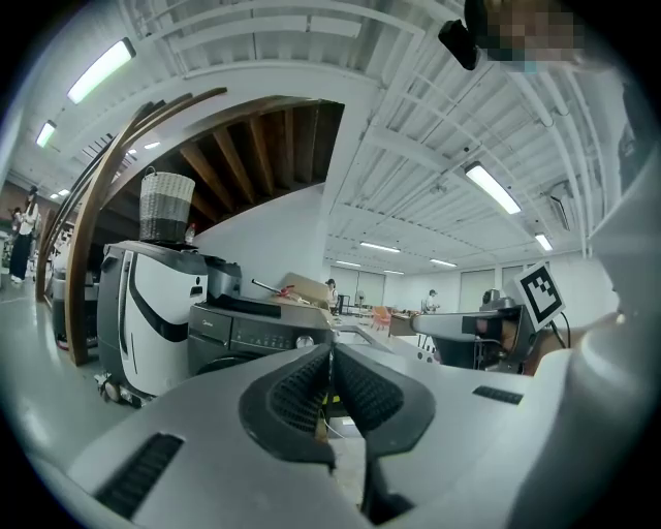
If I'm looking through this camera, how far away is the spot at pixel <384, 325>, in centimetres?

531.7 centimetres from the camera.

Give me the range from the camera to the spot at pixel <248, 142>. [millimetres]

It's 1010 millimetres away.

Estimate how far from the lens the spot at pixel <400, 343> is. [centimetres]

289.2 centimetres or so.

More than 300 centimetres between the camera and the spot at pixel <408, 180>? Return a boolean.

false

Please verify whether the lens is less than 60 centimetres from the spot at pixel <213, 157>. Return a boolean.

false

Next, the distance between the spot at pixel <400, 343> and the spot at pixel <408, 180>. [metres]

About 3.014 metres, straight-line.

